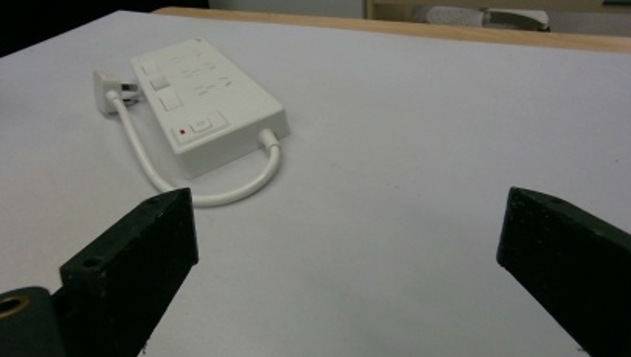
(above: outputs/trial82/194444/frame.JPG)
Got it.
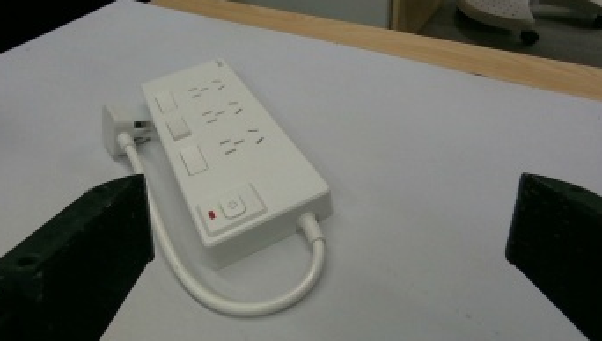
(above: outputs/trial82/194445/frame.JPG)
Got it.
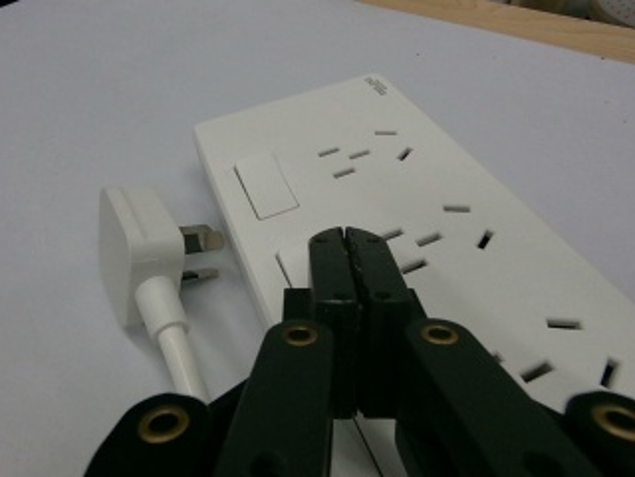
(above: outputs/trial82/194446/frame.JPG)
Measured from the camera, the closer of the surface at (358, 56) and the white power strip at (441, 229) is the white power strip at (441, 229).
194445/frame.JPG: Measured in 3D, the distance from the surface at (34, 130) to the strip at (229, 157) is 229 mm.
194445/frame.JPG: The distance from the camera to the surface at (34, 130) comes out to 363 mm.
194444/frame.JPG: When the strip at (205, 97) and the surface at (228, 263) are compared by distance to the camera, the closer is the surface at (228, 263).
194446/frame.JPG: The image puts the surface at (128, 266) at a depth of 117 mm.
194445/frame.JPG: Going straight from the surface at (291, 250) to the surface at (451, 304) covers 95 mm.
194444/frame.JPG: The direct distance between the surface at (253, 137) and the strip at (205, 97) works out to 65 mm.
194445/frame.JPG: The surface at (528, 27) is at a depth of 1531 mm.
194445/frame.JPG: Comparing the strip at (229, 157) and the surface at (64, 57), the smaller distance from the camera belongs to the strip at (229, 157).
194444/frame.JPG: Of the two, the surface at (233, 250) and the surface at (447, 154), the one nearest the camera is the surface at (233, 250).
